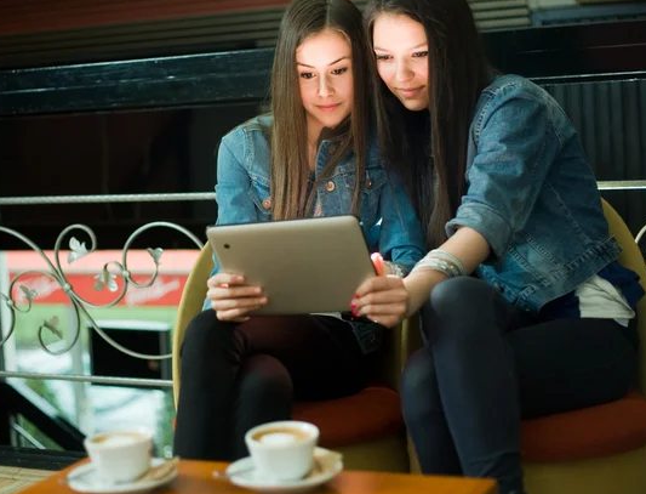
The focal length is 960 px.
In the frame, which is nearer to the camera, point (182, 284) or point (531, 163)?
point (531, 163)

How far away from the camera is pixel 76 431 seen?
612 centimetres

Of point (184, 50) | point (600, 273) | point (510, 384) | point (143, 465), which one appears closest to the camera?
point (143, 465)

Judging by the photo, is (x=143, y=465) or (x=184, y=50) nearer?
(x=143, y=465)

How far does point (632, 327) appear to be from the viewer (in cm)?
159

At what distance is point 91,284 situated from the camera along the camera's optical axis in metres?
6.13

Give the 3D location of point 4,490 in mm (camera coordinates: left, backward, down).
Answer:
(846, -2554, 646)

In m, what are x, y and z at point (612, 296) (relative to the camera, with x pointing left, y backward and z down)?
(-0.47, -1.57, 0.08)

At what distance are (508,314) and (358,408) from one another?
0.32 meters

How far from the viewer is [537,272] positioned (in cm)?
158

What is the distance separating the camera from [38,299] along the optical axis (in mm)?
6128

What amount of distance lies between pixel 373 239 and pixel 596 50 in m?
1.64

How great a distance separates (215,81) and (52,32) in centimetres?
235

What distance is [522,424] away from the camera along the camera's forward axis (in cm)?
145

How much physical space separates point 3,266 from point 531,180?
5026mm

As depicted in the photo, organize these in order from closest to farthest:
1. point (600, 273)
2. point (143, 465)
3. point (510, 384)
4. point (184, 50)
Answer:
point (143, 465) → point (510, 384) → point (600, 273) → point (184, 50)

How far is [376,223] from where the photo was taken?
184 cm

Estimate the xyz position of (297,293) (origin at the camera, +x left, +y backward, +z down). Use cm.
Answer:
(4, -156, 7)

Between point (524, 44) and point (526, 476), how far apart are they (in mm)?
1842

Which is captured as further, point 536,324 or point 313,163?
point 313,163

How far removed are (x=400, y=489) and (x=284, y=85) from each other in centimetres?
96

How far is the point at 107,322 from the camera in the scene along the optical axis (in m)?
6.09

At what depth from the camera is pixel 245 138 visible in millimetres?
1896
